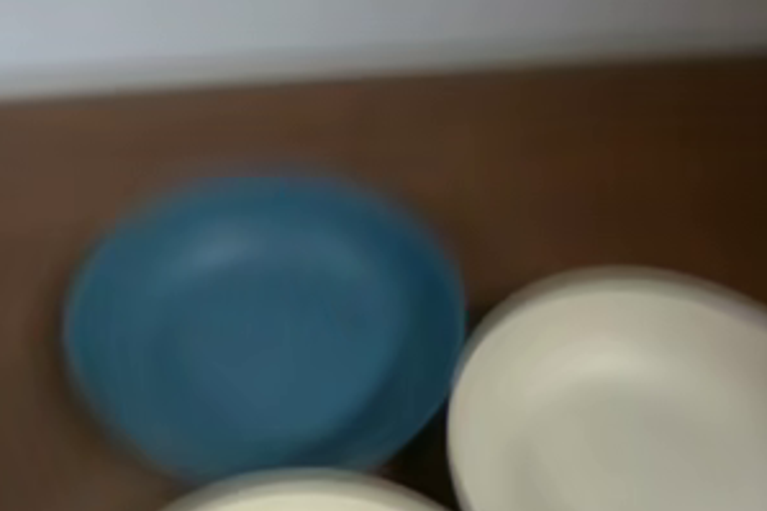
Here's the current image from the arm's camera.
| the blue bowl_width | 20.5 cm. |
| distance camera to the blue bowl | 48.5 cm. |
